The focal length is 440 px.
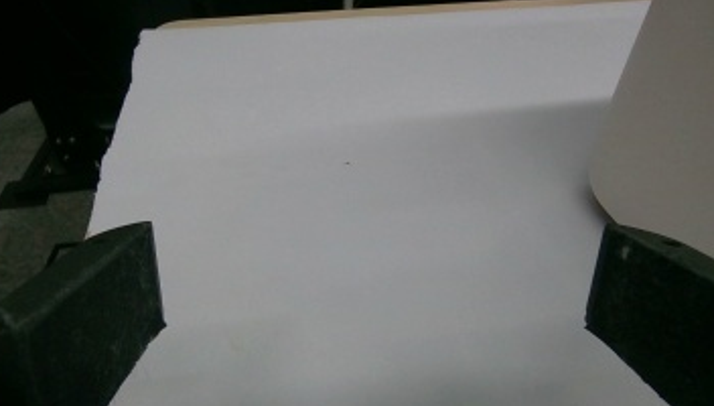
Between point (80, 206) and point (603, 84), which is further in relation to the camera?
point (80, 206)

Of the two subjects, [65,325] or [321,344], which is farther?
[321,344]

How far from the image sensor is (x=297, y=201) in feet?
0.670

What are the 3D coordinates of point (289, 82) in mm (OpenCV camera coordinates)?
(-46, -81, 295)

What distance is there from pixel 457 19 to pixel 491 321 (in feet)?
0.995

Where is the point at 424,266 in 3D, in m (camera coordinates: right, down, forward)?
(0.027, 0.025, 0.176)

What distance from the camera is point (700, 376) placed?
0.073 metres

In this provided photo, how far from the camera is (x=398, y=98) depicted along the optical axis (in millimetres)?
278

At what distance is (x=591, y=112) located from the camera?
0.876 ft

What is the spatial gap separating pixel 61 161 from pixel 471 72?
3.791 feet

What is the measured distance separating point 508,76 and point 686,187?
17.7cm

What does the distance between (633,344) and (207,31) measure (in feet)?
1.203

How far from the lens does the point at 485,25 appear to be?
1.224 feet

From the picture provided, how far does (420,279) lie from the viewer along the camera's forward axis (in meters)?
0.172

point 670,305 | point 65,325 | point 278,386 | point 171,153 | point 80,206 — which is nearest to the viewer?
point 65,325

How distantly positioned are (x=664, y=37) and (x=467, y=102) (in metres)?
0.135

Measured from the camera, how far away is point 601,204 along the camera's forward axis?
188 mm

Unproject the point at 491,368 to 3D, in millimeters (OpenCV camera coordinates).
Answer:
(44, 54, 145)

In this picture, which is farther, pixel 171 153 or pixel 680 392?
pixel 171 153

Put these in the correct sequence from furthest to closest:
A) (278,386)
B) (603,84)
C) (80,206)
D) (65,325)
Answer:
1. (80,206)
2. (603,84)
3. (278,386)
4. (65,325)

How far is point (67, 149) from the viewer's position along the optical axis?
1086mm

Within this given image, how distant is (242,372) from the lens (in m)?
0.141

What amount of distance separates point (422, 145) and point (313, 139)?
0.060 metres
